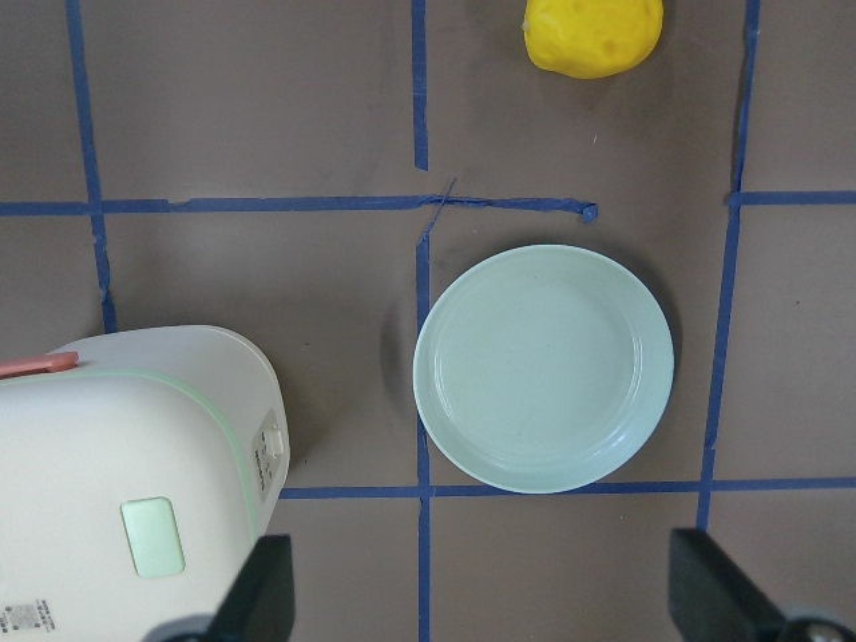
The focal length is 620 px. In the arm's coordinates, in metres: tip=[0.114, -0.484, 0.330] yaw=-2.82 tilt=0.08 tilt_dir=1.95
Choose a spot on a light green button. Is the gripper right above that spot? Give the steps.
Light green button: pixel (150, 518)
Going straight down, the gripper lands at: (445, 326)
Error right in the image ≈ -0.158 m
Error up in the image ≈ -0.069 m
Image right, in the arm's axes = (cos(yaw), sin(yaw)) = (cos(-2.82), sin(-2.82)) = (-0.949, -0.316)
Image up, in the arm's axes = (-sin(yaw), cos(yaw)) = (0.316, -0.949)
Move = error right · image right + error up · image up = -0.158 · (-0.949, -0.316) + (-0.069) · (0.316, -0.949) = (0.128, 0.115) m
Goal = tip + move = (0.114, -0.484) + (0.128, 0.115) = (0.242, -0.369) m
Distance to move = √(0.128² + 0.115²) = 0.172 m
Lined up (within 0.02 m)? 0.172 ≥ 0.02, so no
